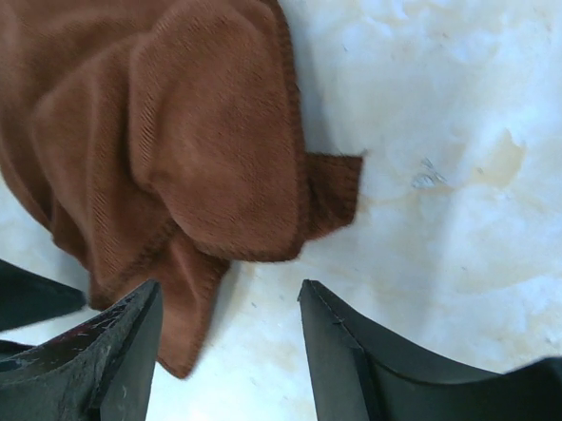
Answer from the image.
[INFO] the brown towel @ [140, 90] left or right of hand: Left
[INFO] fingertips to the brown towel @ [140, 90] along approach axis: 7 centimetres
